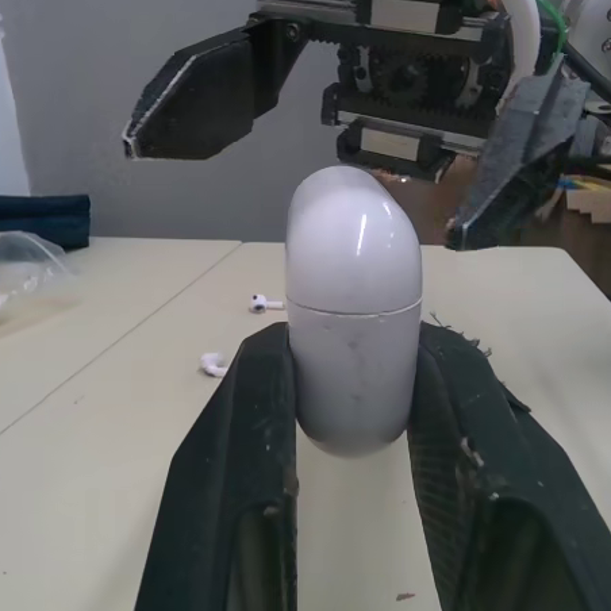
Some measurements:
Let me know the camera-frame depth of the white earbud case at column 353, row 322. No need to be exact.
About 75 mm
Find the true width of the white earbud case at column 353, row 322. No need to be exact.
About 20 mm
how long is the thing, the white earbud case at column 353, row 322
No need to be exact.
About 47 mm
